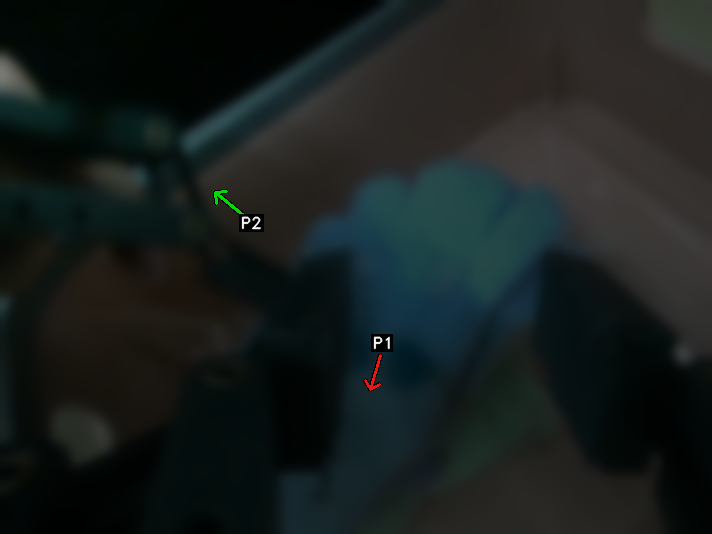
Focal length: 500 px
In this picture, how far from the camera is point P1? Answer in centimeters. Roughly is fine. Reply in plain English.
The depth is 13 cm.

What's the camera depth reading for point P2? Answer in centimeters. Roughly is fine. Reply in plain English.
About 21 cm from the camera.

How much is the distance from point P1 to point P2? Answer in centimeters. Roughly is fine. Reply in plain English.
Looks like 12 cm.

